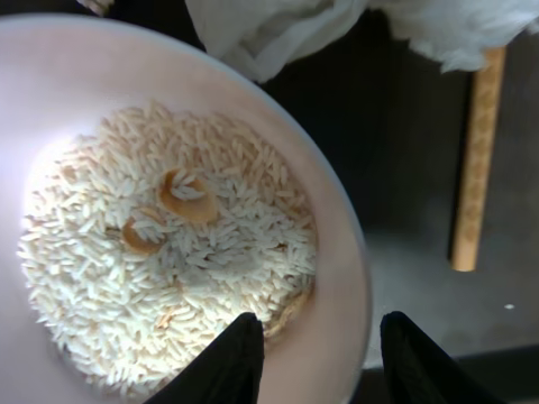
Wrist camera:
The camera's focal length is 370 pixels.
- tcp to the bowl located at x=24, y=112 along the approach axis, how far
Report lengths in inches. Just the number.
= 0.9
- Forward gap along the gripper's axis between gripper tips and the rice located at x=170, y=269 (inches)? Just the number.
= 0.7
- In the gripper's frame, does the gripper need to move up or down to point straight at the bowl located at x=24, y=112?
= up
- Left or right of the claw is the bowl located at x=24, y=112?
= left
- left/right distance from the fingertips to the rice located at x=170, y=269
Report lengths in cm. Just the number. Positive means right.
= -4.4
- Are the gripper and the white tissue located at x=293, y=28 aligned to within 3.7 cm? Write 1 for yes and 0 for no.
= 0
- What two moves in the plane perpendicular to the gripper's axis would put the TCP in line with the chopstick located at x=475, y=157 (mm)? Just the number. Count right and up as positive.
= [+50, +35]
